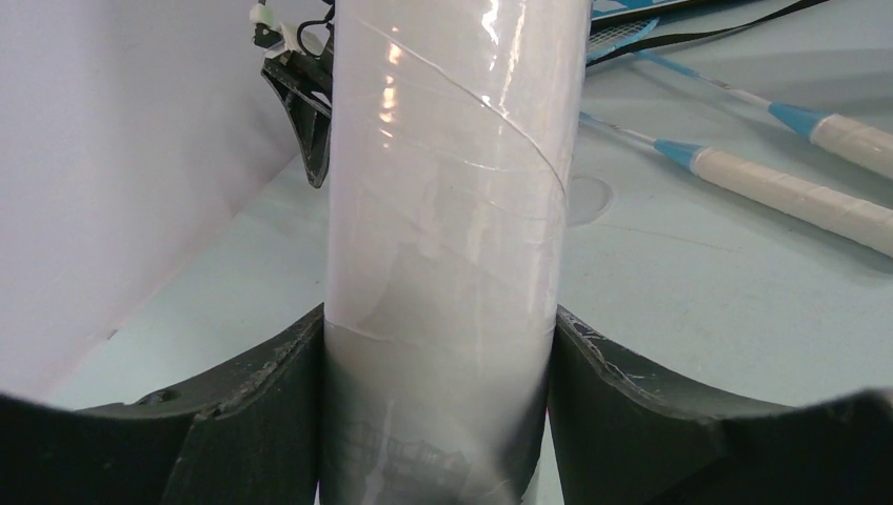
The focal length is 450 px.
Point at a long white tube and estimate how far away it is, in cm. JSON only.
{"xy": [460, 68], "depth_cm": 8.6}
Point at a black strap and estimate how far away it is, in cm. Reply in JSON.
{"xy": [671, 39], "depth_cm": 52.2}
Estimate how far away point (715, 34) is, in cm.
50.8
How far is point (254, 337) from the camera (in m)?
0.460
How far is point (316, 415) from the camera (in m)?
0.111
